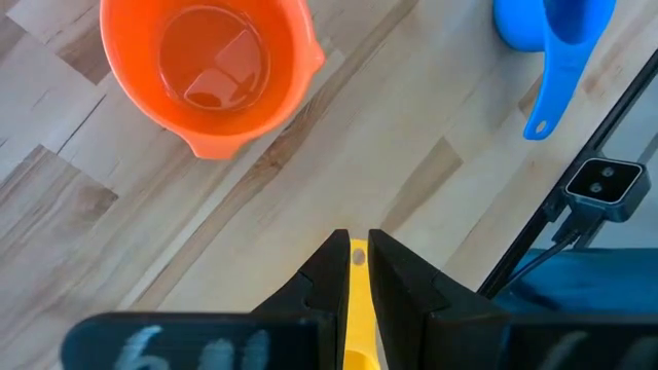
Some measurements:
Estimate depth: point (496, 250). I need it in cm. Digits only. 30.1
camera to point (213, 84) longer than camera to point (316, 194)? Reply YES or NO. NO
Estimate how far from the lens point (270, 220) is. I need it in cm. Digits only. 21.8
Which one is more distant from the lens: point (460, 136) or point (219, 70)? point (460, 136)
Report the depth value at point (331, 179). I need it in cm. Digits only. 22.8
Measure point (331, 179) to point (219, 70), straight line. I need it in cm. Digits only. 9.7
